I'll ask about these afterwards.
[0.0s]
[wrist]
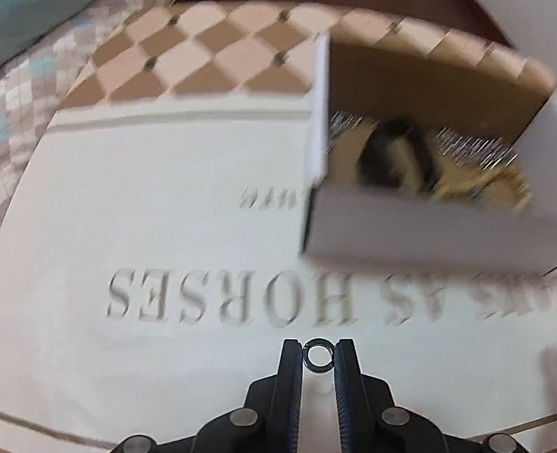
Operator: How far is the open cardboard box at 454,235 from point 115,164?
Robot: 22.6 centimetres
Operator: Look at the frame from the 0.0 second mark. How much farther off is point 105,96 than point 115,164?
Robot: 3.7 centimetres
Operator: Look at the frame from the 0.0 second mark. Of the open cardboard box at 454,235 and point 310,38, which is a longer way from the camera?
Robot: Point 310,38
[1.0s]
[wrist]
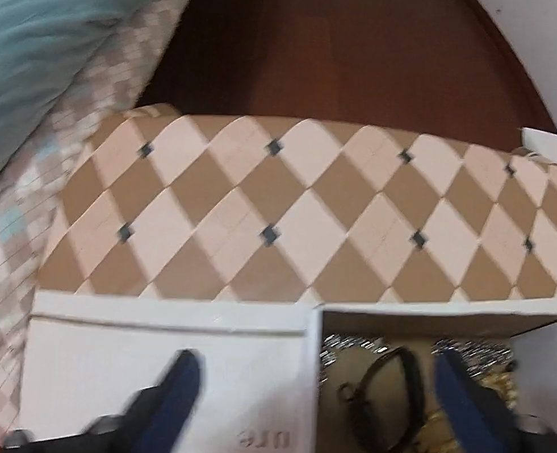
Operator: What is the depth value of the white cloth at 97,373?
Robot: 22.4 centimetres
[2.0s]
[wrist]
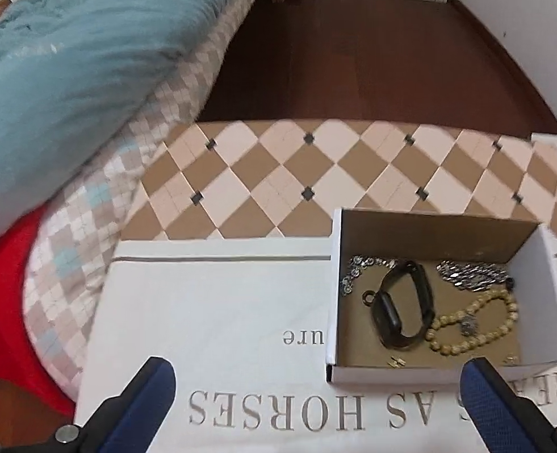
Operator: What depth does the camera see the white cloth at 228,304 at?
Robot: 30.5 centimetres
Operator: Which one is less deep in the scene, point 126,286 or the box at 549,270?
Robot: The box at 549,270
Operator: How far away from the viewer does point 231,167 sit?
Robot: 39.9 centimetres
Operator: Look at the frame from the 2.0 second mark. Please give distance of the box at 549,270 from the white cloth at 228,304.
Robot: 27.7 centimetres
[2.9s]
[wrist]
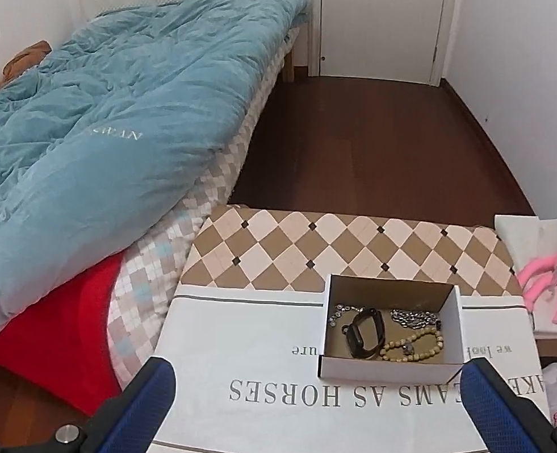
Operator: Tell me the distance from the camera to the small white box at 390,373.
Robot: 38.2 centimetres
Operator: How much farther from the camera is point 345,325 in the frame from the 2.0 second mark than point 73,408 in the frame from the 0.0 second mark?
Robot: 12.4 centimetres
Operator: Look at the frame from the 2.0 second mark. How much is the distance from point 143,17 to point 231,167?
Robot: 27.8 centimetres
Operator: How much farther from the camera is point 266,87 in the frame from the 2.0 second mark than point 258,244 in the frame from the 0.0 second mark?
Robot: 105.3 centimetres
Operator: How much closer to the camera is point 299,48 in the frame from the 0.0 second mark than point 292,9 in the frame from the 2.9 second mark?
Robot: 114.3 centimetres
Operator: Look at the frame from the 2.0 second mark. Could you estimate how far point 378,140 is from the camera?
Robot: 39.8 centimetres
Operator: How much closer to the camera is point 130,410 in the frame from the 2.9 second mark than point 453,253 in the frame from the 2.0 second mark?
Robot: 20.7 centimetres
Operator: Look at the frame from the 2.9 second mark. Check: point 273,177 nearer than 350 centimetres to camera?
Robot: Yes
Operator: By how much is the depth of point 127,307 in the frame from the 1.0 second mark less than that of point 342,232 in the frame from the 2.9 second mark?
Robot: 35.6 centimetres
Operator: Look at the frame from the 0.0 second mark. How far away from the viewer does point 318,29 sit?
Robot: 31.7 centimetres
